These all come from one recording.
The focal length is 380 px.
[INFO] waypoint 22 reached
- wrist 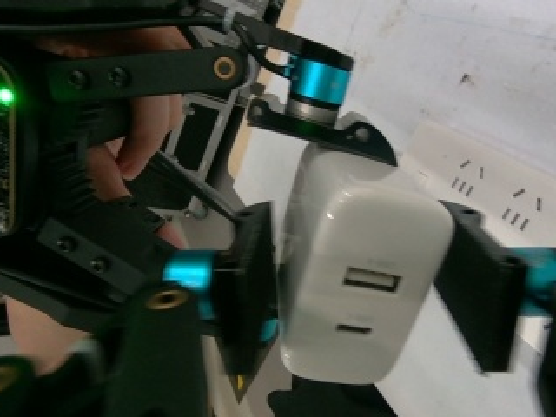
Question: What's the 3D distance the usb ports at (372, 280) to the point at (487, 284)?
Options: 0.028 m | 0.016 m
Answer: 0.028 m

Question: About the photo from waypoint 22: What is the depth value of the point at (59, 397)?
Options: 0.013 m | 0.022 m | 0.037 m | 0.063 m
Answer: 0.063 m

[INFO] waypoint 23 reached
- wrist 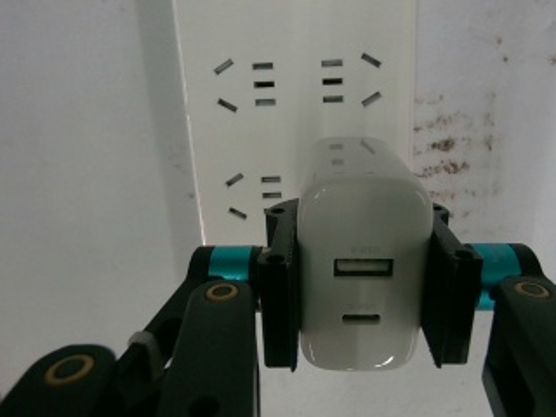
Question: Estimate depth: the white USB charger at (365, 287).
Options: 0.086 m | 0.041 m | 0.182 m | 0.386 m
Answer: 0.086 m

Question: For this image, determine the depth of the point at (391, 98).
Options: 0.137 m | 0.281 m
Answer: 0.137 m

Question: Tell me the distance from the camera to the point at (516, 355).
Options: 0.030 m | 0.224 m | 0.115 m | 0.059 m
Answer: 0.059 m

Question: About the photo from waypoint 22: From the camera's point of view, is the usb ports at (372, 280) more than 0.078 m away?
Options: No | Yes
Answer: Yes

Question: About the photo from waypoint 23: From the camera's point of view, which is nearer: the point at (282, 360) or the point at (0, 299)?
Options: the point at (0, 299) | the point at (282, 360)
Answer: the point at (282, 360)

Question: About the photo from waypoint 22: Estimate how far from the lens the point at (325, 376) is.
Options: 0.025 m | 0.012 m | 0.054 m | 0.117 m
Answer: 0.117 m

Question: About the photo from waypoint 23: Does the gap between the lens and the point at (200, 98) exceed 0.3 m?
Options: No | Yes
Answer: No

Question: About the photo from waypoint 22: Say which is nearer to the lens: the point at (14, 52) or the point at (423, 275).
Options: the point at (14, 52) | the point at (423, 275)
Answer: the point at (423, 275)

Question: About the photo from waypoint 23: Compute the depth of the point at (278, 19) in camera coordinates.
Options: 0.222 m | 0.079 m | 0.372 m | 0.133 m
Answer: 0.133 m

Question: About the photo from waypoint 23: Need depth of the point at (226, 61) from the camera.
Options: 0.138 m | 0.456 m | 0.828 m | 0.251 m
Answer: 0.138 m

